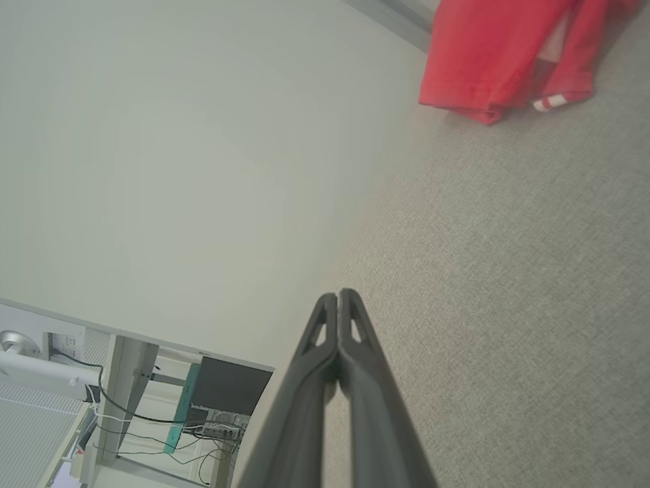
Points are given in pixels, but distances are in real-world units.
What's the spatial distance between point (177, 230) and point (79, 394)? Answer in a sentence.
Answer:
The distance of point (177, 230) from point (79, 394) is about 89.6 cm.
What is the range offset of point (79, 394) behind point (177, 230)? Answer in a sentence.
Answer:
Relative to point (177, 230), point (79, 394) is further back by 37.8 cm.
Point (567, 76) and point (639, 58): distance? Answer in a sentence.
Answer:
A string stretched from point (567, 76) to point (639, 58) would measure 3.2 cm.
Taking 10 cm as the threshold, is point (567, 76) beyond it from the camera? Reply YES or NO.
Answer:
YES
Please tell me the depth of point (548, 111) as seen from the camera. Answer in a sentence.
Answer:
From the lens, point (548, 111) is about 20.5 cm away.
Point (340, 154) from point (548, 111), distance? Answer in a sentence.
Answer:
From point (340, 154) to point (548, 111) it is 58.3 cm.
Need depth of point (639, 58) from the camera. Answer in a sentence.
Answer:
The estimated depth of point (639, 58) from the camera is 16.4 cm.
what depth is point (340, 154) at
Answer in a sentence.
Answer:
From the viewpoint of this photo, point (340, 154) is 76.7 cm away.
